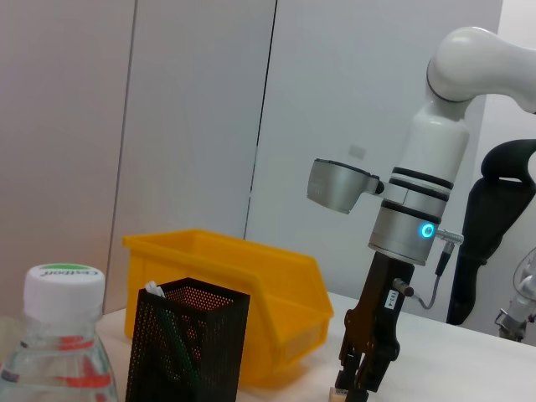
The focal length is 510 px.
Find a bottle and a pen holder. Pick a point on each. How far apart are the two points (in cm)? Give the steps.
Bottle: at (59, 363), depth ≈ 21.7 cm
Pen holder: at (190, 331), depth ≈ 41.0 cm
Offset in the image plane ≈ 4.5 cm
Depth offset = 41.0 - 21.7 = 19.3 cm
Total distance = sqrt(offset in the image plane^2 + depth offset^2) = sqrt(4.5^2 + 19.3^2) = 19.8 cm
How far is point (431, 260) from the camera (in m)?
0.931
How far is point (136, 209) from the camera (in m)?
0.696
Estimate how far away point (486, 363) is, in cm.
69.0
